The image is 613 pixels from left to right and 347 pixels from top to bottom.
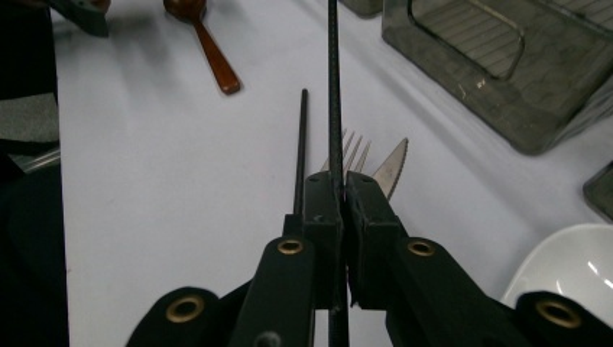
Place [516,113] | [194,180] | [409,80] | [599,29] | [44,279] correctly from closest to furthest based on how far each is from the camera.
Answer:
[599,29]
[516,113]
[194,180]
[409,80]
[44,279]

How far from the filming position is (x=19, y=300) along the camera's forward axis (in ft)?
0.804

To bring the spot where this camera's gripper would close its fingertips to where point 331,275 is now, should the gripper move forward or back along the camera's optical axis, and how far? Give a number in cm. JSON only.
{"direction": "back", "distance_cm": 3.8}

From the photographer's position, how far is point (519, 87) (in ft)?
0.526

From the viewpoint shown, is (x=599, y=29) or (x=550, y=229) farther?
(x=550, y=229)

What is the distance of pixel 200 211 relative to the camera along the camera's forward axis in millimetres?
189

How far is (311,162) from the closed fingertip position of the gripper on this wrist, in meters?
0.086

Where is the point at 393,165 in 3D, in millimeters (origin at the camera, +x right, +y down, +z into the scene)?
(52, -5, 186)

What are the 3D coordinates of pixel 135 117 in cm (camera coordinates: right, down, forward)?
(-13.3, -4.3, 24.4)

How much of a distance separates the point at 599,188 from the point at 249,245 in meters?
0.177

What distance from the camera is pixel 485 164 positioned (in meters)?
0.179

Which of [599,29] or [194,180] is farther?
[194,180]

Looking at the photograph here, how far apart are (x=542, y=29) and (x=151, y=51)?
0.975 ft

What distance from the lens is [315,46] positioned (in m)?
0.261

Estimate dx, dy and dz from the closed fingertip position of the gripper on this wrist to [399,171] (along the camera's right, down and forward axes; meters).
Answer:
(0.046, -0.008, 0.071)

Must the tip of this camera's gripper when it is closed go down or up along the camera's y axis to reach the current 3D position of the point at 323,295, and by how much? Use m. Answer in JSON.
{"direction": "down", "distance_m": 0.022}

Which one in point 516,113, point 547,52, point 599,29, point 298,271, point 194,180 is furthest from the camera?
point 194,180

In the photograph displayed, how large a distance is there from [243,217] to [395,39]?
0.172 m

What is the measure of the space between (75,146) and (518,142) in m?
0.299

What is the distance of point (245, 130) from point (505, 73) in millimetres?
159

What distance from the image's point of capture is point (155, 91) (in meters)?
0.258

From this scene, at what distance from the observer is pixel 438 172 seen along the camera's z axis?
180mm

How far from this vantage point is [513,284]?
135mm

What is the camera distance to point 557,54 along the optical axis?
0.136 m

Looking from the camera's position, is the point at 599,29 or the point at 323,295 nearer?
the point at 323,295

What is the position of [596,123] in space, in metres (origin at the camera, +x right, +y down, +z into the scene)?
(0.170, -0.029, 0.183)

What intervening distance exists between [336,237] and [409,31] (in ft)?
0.639
